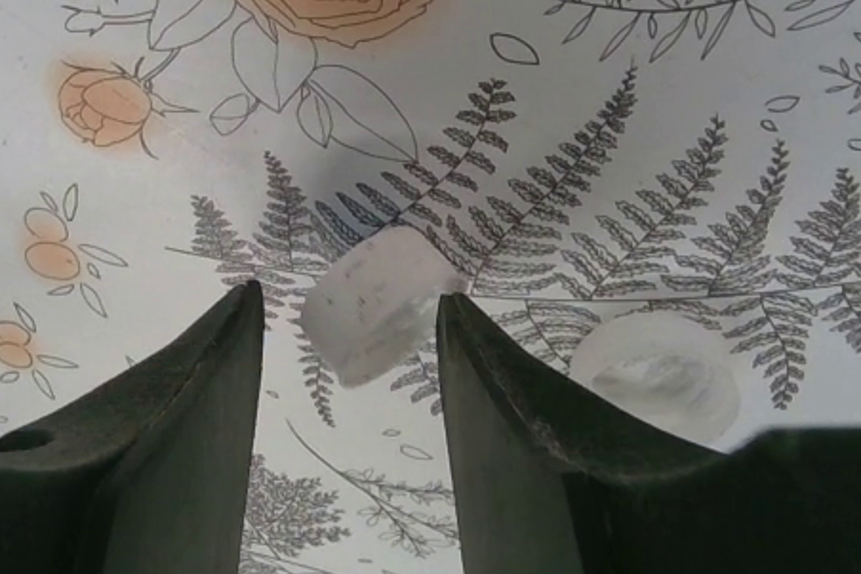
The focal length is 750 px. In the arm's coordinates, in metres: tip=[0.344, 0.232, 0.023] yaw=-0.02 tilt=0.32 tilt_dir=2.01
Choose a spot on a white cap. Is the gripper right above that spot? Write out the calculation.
White cap: pixel (378, 306)
Going straight down, the gripper lands at: (349, 303)
Gap right in the picture ≈ 0.007 m
Gap up in the picture ≈ 0.008 m
Picture right, in the arm's axes = (cos(yaw), sin(yaw)) = (cos(-0.02), sin(-0.02)) = (1.000, -0.020)
Picture up, in the arm's axes = (-sin(yaw), cos(yaw)) = (0.020, 1.000)
Move = gap right * picture right + gap up * picture up = 0.007 * (1.000, -0.020) + 0.008 * (0.020, 1.000) = (0.007, 0.008) m
Target = tip + move = (0.344, 0.232) + (0.007, 0.008) = (0.351, 0.240) m
Length of the move = sqrt(0.007^2 + 0.008^2) = 0.011 m
Lined up (within 0.02 m)? 0.011 < 0.02, so yes
